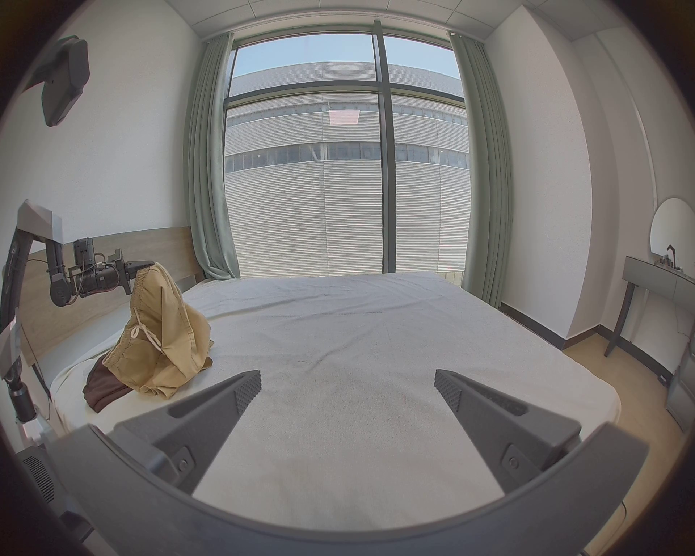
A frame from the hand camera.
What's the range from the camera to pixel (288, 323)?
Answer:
About 0.743 metres
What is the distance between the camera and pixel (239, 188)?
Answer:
About 1.374 metres
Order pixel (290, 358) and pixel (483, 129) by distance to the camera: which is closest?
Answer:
Pixel (290, 358)
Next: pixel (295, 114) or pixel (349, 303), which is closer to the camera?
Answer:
Pixel (349, 303)
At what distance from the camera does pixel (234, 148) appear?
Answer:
About 1.277 metres
